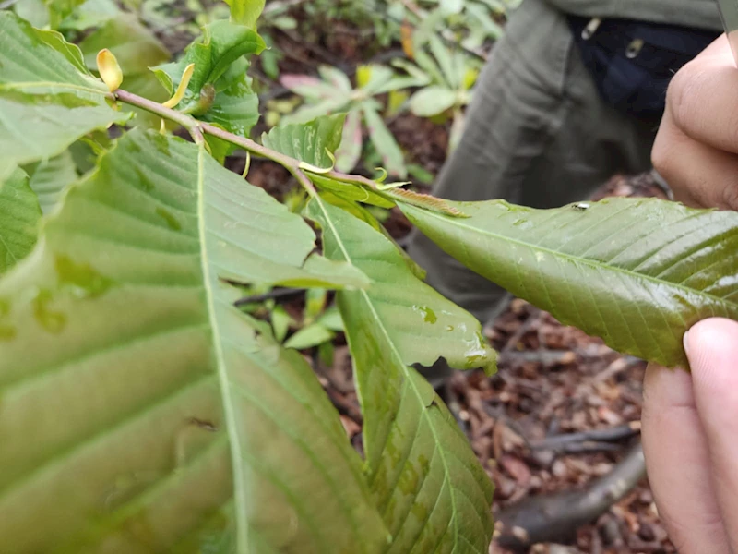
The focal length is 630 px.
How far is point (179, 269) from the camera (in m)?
0.295
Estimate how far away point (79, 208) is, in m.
0.276
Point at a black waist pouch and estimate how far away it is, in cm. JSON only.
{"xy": [636, 58], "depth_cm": 73.0}
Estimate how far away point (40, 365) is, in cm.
25.3
